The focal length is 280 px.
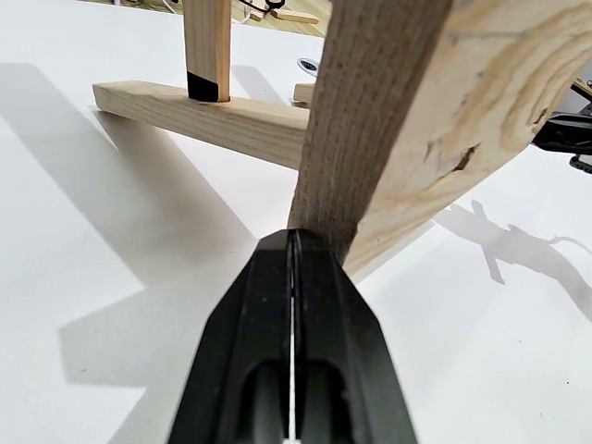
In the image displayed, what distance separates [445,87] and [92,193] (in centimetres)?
19.7

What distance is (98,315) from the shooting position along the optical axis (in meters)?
0.137

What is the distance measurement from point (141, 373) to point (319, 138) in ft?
0.427

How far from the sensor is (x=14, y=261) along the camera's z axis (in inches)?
5.41

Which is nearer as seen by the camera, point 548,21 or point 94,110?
point 548,21

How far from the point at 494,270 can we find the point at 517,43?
249 mm

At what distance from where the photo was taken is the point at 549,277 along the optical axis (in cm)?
29.3

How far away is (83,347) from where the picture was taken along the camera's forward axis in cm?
12.7

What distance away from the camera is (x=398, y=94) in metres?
0.061

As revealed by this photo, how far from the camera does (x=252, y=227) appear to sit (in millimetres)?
203

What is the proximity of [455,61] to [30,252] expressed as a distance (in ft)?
0.639

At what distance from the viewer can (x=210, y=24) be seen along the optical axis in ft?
0.449

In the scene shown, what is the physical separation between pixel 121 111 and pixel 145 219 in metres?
0.081

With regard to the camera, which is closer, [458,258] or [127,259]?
[127,259]

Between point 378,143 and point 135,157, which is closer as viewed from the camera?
point 378,143

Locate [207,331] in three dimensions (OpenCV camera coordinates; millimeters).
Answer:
(-19, 22, 61)

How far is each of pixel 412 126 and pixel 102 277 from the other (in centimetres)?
16.2

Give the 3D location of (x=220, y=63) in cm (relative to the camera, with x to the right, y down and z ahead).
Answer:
(-3.8, -8.5, 14.5)

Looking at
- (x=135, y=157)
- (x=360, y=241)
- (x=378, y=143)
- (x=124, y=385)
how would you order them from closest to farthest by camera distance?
(x=378, y=143) → (x=360, y=241) → (x=124, y=385) → (x=135, y=157)

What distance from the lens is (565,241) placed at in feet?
1.169

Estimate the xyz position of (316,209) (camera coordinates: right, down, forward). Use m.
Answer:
(0.007, -0.007, 0.091)

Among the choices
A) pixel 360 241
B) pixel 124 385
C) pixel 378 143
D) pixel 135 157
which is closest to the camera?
pixel 378 143

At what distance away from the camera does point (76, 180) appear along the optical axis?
0.585 ft
